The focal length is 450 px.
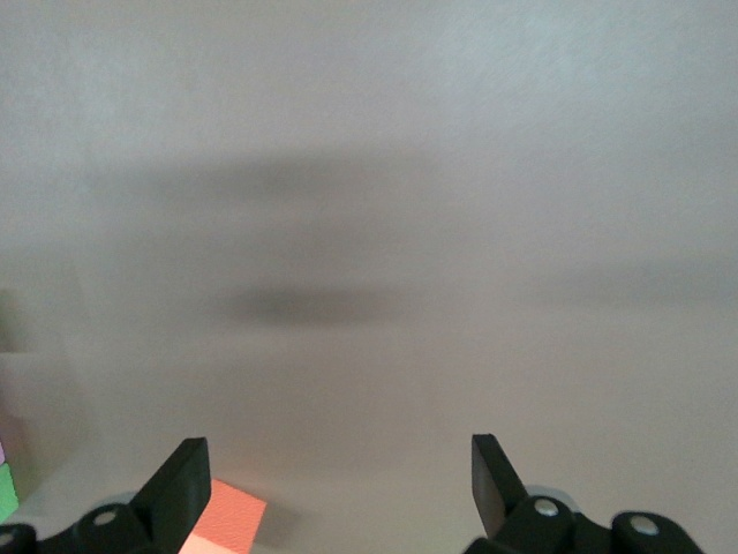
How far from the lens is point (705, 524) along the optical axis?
41.3cm

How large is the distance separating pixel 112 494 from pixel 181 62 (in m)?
0.428

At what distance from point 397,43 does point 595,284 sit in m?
0.225

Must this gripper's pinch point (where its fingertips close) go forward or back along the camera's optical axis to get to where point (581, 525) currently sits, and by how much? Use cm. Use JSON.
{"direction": "back", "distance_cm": 6.2}

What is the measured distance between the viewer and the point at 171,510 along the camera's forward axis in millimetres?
120

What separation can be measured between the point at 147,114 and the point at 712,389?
488 mm

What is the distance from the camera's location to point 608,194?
312 millimetres

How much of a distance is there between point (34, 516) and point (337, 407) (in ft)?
1.232

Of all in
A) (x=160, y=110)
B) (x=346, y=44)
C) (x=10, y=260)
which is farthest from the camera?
(x=10, y=260)

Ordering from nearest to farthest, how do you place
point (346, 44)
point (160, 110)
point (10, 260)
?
point (346, 44)
point (160, 110)
point (10, 260)

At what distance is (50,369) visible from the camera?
0.407 metres

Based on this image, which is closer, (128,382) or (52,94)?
(52,94)

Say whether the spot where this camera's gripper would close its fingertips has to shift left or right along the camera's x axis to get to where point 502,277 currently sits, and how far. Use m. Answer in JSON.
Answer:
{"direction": "right", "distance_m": 0.110}

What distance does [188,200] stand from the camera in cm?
33.8

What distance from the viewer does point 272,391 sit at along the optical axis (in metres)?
0.396

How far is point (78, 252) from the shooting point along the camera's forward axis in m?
0.361

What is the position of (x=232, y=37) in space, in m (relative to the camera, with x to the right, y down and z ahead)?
(-0.093, -0.160, 0.295)

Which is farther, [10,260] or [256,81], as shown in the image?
[10,260]

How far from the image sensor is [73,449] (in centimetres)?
44.1

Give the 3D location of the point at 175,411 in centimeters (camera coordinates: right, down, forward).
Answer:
(-18.3, 12.4, 41.3)

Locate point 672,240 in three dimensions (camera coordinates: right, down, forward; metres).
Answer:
(0.218, -0.028, 0.321)

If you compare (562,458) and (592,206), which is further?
(562,458)

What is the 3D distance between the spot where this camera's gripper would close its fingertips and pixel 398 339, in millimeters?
206

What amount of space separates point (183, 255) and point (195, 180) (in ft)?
0.204

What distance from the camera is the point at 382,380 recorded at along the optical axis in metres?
0.383

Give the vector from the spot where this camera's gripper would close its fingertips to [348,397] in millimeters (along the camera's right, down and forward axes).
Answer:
(-10, 44, 228)

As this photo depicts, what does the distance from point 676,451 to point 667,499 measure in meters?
0.055
